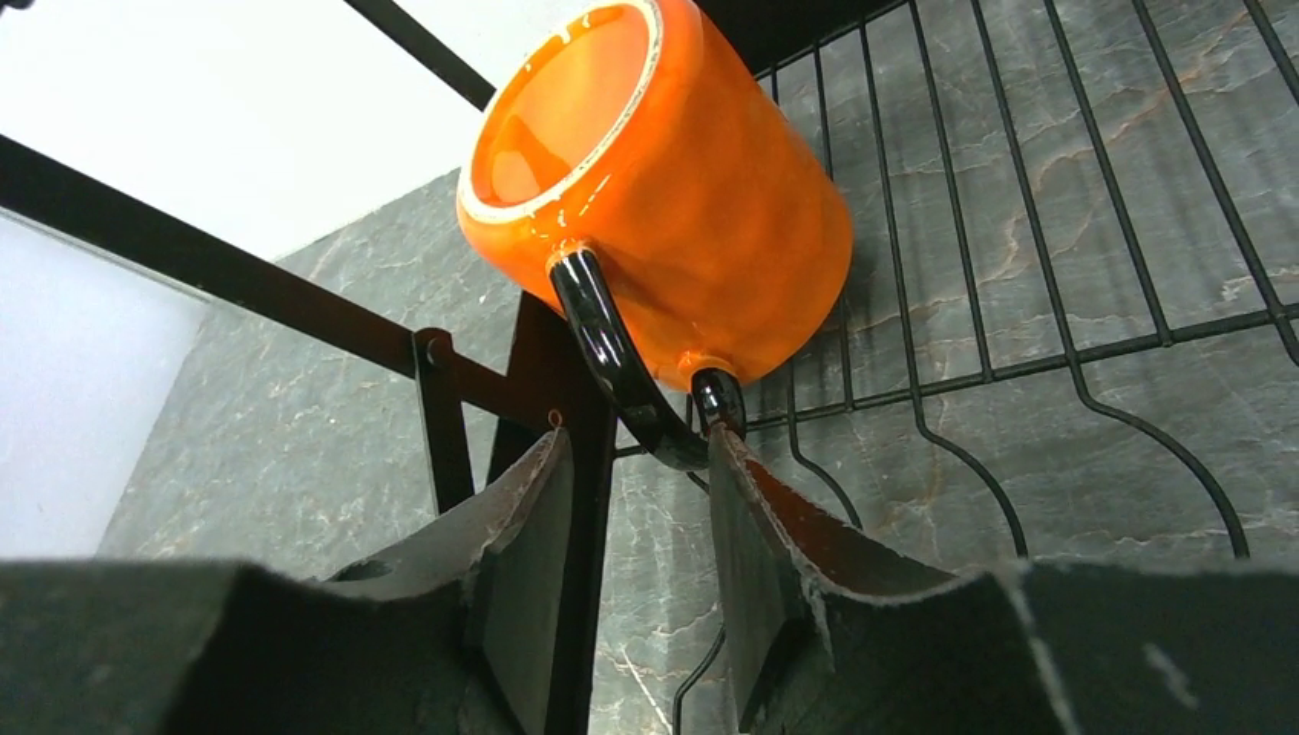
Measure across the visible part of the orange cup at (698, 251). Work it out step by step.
Actual size ≈ 11.1 cm
Edge pixels: (527, 63), (791, 354)
Size in the image = √((791 - 527)² + (354 - 63)²) = 393 px
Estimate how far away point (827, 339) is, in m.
0.22
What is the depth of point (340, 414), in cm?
43.2
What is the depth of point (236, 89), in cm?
48.4
